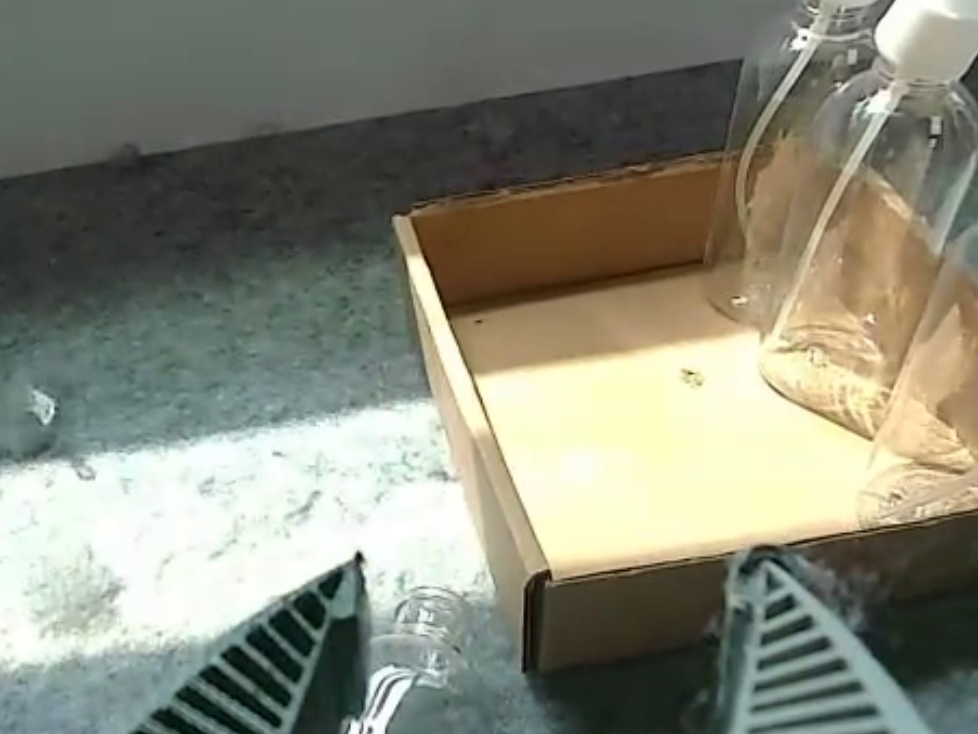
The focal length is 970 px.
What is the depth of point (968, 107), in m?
0.24
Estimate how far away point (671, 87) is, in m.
0.45
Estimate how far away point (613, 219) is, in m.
0.33
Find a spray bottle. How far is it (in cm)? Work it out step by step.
Pixel: (899, 133)
Opposite edges: (813, 128), (968, 184)
Span in the image = √((968 - 813)² + (184 - 128)²) = 165 px
True span ≈ 4.1 cm
Distance from the camera = focal length × true span / span in the image = 970 × 4.1 / 165 = 24.1 cm
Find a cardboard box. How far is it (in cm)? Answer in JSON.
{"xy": [624, 444], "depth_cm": 29.4}
